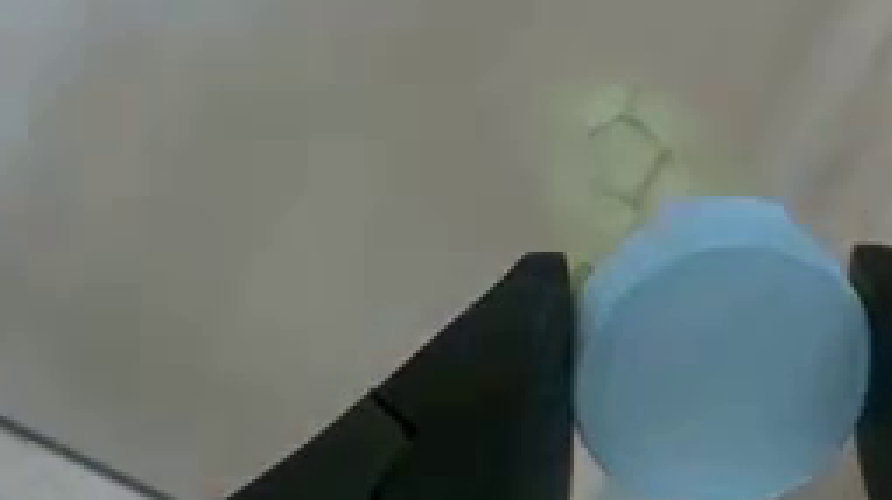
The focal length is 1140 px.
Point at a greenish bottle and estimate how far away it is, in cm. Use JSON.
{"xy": [718, 347], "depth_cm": 9.5}
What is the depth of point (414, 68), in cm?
16.9
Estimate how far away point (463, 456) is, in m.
0.067
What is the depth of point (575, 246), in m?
0.178
